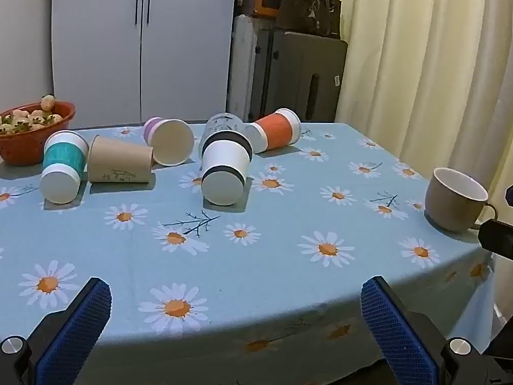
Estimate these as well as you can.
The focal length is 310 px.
Compute the norm of the vector from the brown cup seen at [119, 160] to the teal-banded cup seen at [63, 169].
around 0.079 m

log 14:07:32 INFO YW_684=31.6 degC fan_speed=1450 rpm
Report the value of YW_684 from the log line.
YW_684 is 31.6 degC.

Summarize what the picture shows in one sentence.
Several tipped-over cups, a mug and a bowl sit on a table with a floral cloth, seen from behind a gripper.

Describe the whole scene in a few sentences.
A table covered with a light blue, daisy-patterned cloth holds several cups lying on their sides, a mug near the right edge and a reddish-brown bowl of small pale items on the left. Behind it are pale cabinet doors, a dark grey appliance or cabinet and a cream curtain. Dark gripper fingers reach in from the bottom corners.

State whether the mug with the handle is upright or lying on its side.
The mug is upright.

From the camera's point of view, is the teal-banded cup seen at [63, 169] or the cream curtain seen at [464, 7] farther away?
the cream curtain

Please check if the brown cup seen at [119, 160]'s width goes beyond 0.1 m.
no

